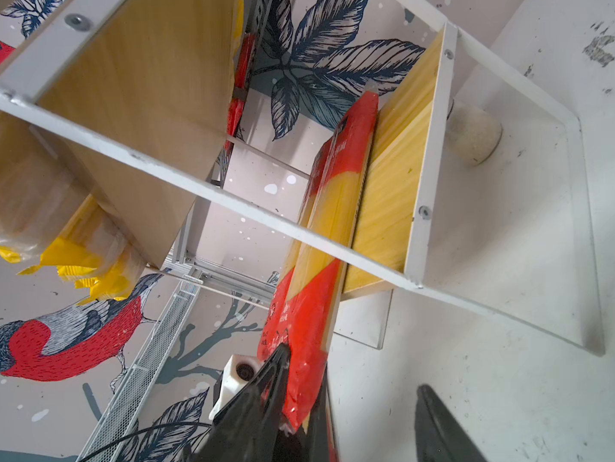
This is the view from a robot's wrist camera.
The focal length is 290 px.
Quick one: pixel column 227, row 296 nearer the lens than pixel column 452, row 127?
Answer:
Nope
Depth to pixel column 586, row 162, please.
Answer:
8.9 inches
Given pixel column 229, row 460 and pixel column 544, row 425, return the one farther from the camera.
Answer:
Pixel column 544, row 425
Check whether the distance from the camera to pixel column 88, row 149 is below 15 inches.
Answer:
Yep
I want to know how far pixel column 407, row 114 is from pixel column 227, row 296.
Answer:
32.8 inches
